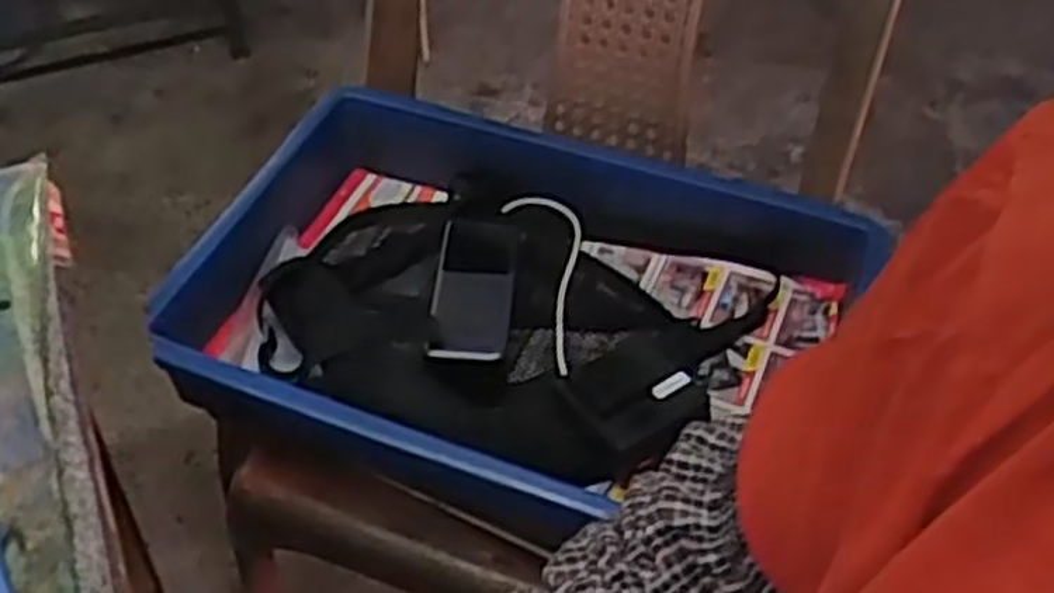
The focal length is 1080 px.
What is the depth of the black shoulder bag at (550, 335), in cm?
75.0
